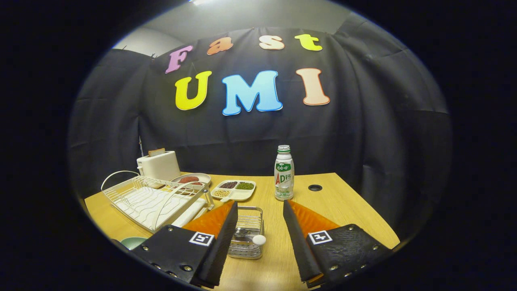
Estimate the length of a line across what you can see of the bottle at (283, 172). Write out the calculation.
True size ≈ 5.9 cm
Edges: (274, 172), (294, 172)
Size in the image = 294 − 274 = 20 px
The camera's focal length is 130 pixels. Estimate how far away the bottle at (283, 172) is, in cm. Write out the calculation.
Distance = focal length × true size ÷ size in the image = 130 × 5.9 ÷ 20 = 38.4 cm
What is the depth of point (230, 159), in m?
0.74
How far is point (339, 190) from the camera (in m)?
0.41
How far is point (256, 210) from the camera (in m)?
0.35
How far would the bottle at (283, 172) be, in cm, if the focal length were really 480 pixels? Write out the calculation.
Distance = focal length × true size ÷ size in the image = 480 × 5.9 ÷ 20 = 141.6 cm
